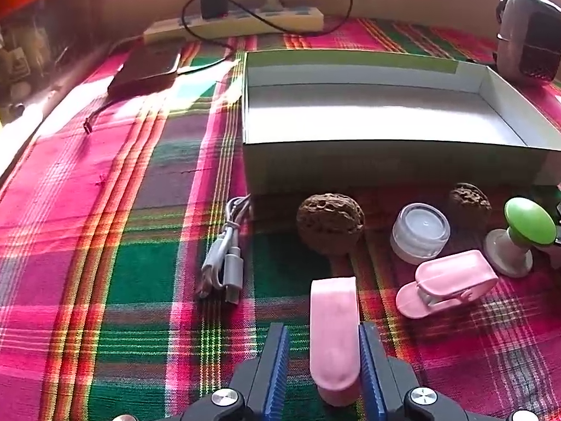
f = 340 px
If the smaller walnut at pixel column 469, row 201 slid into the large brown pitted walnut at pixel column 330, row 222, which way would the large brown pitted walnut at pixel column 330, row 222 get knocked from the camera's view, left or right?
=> left
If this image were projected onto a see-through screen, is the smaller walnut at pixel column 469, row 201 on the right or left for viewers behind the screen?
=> left
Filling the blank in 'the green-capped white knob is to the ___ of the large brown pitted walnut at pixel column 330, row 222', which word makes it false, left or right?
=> left
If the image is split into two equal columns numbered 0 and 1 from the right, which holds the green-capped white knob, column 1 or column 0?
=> column 0
